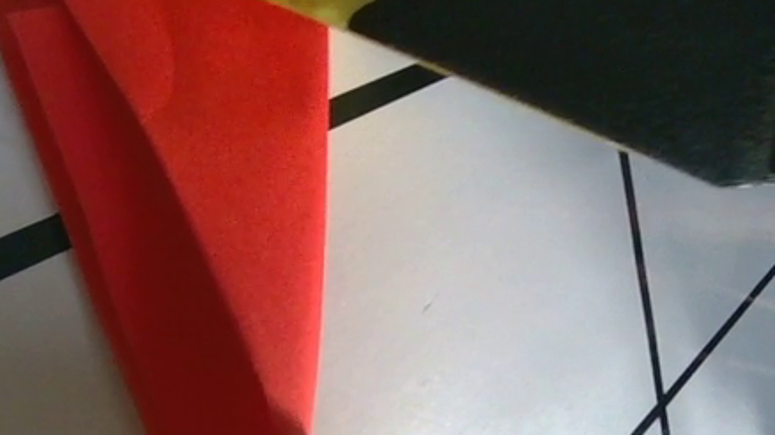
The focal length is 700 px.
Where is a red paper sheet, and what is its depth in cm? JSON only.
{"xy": [170, 92], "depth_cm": 8.0}
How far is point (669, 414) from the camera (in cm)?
18.3
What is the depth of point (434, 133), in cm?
11.2
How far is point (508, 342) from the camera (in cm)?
13.2
